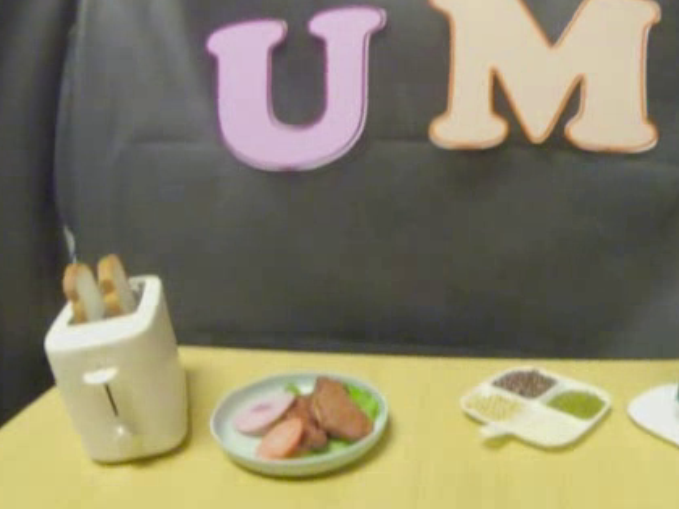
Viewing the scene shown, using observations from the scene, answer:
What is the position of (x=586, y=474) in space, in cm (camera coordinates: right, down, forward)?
(25.3, 26.5, 46.8)

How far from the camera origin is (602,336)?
0.822 meters

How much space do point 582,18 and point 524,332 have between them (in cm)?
62.6

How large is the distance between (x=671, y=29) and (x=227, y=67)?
749 millimetres

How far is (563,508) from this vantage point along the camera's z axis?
412mm

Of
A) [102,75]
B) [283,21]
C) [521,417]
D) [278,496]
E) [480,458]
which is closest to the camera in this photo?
[278,496]

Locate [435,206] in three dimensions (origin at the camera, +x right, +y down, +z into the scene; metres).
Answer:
(0.151, -0.091, 0.844)

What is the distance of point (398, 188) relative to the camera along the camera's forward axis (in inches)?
33.57

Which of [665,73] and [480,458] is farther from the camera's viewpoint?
[665,73]

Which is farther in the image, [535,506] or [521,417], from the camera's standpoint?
[521,417]

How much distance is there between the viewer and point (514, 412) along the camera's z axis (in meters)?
0.602

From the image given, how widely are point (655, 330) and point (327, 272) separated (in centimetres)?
58.8

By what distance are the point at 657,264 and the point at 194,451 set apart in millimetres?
777

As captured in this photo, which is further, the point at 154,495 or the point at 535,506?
the point at 154,495

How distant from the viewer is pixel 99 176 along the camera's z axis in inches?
38.31

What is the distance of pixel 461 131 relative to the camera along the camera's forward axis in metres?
0.809

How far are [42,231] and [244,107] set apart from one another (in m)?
0.520

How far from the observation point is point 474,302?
86.4 centimetres

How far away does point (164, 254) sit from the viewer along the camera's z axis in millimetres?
973

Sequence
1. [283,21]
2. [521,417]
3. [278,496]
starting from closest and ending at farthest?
[278,496] → [521,417] → [283,21]

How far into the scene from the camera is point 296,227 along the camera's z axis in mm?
904

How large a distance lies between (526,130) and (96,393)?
2.381ft

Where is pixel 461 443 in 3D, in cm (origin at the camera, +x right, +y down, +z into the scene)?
(13.5, 25.0, 56.2)
